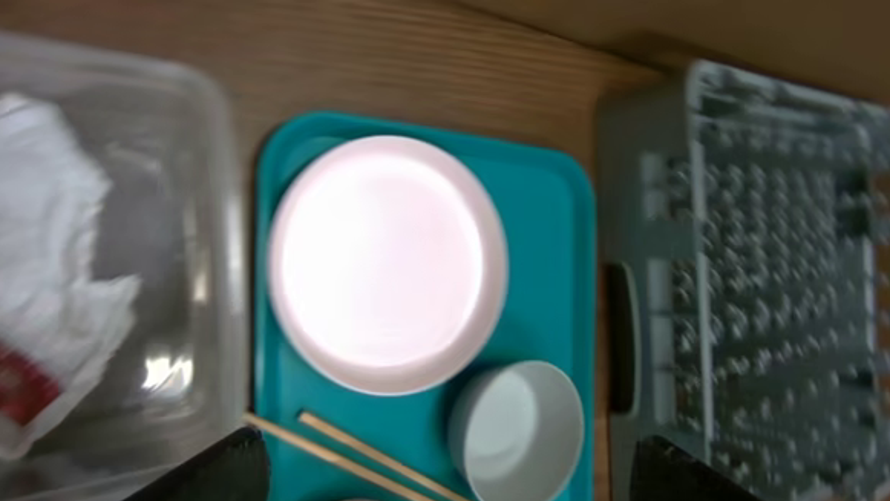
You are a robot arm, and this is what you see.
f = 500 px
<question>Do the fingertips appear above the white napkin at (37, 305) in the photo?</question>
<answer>no</answer>
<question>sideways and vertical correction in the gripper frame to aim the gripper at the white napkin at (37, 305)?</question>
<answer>20.8 cm left, then 5.0 cm down</answer>
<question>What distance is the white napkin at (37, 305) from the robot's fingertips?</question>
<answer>about 25.9 cm</answer>
